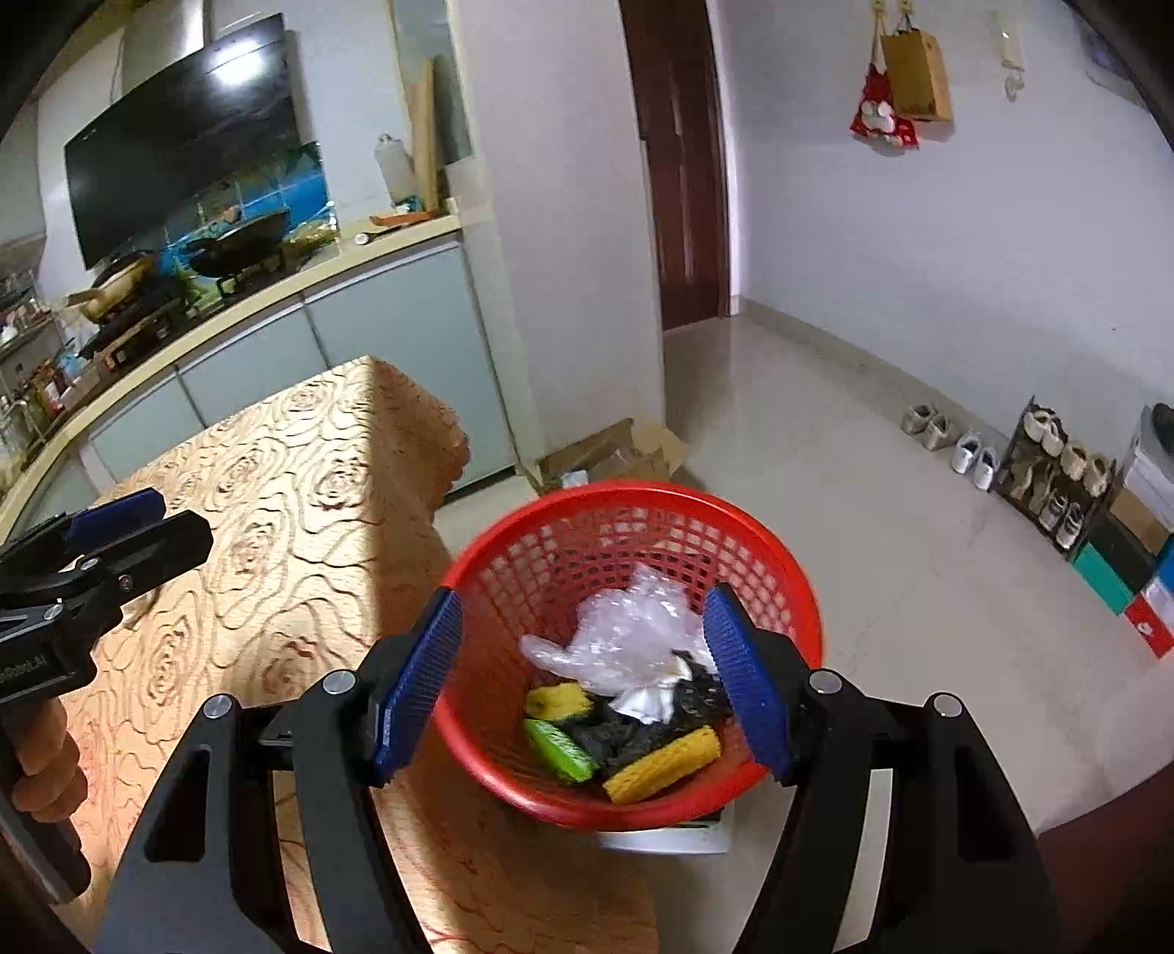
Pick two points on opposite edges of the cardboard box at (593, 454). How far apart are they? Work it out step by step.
Physical span ≈ 32.5 cm
Opposite edges: (541, 460), (687, 446)
Span in pixels = √((687 - 541)² + (460 - 446)²) = 147 px
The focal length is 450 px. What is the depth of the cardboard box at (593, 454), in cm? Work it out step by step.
Depth = focal length · physical span / span in pixels = 450 · 32.5 / 147 = 99.5 cm
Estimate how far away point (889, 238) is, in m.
1.178
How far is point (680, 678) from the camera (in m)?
0.277
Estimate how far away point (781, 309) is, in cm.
186.6
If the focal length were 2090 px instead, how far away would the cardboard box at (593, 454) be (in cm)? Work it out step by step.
Depth = focal length · physical span / span in pixels = 2090 · 32.5 / 147 = 462.1 cm
